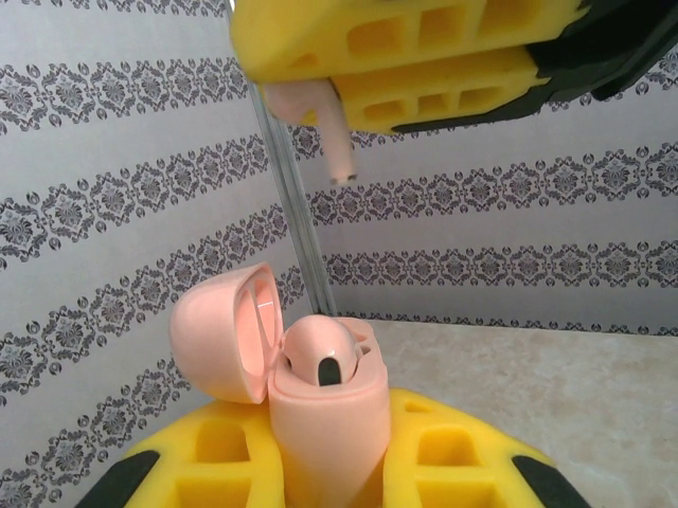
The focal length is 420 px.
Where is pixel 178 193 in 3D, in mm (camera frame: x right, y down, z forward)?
(-233, -98, 632)

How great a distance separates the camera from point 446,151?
65.9 centimetres

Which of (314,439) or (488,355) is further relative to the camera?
(488,355)

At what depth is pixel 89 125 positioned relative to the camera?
525mm

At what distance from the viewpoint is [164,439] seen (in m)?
0.066

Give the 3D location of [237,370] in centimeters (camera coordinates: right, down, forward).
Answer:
(-1.5, 1.8, 6.7)

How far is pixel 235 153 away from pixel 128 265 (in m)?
0.276

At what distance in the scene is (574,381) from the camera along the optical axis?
0.504 m

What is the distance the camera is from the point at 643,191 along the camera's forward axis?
0.546 m

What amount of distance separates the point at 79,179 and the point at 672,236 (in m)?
0.772

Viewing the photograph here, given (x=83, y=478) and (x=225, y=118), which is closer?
(x=83, y=478)

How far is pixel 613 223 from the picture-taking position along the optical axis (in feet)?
1.897

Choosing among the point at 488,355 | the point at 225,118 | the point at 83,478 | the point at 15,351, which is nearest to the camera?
the point at 15,351

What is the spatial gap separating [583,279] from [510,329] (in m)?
0.133

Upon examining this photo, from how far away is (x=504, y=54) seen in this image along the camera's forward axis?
91 millimetres

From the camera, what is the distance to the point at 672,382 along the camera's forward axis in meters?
0.466

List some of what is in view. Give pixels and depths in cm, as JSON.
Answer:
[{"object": "open case", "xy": [323, 423], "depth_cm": 6.2}]

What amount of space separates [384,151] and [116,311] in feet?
1.575
